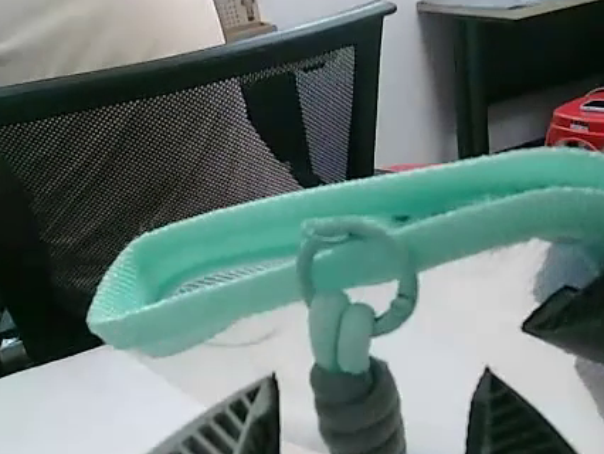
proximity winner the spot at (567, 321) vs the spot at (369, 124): The spot at (567, 321).
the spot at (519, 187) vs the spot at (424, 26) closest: The spot at (519, 187).
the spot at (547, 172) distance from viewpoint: 12.0 centimeters.
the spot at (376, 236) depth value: 11.7 centimeters.
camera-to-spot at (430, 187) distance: 12.3 centimeters.
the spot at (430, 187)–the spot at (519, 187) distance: 1.7 centimeters.
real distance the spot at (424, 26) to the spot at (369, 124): 180.7 centimeters.
